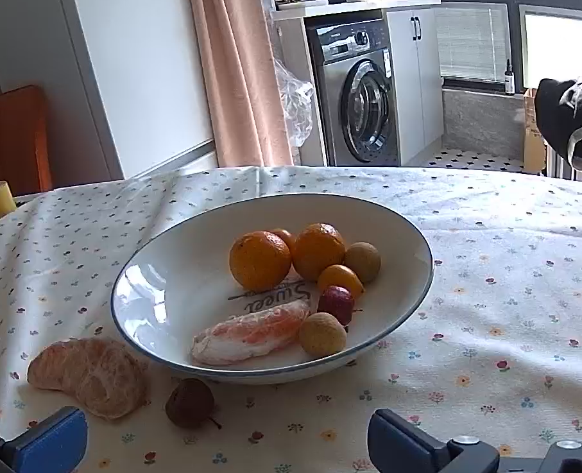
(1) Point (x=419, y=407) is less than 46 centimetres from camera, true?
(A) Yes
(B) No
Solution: (A) Yes
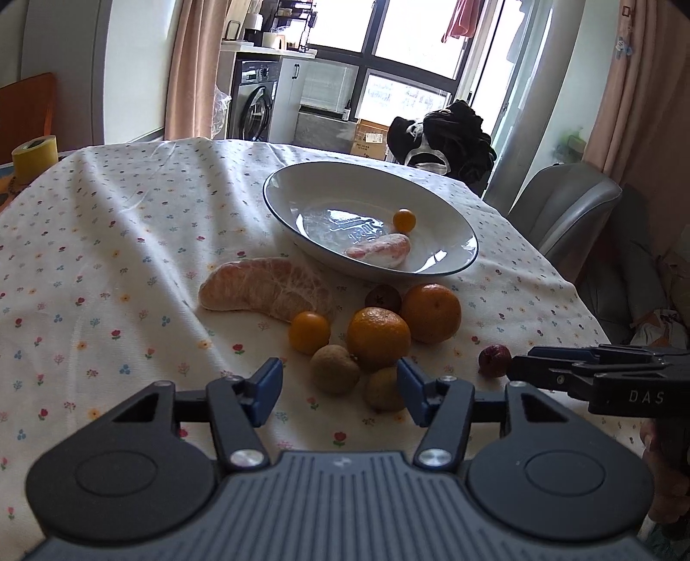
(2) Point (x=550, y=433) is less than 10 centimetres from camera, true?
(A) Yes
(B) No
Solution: (A) Yes
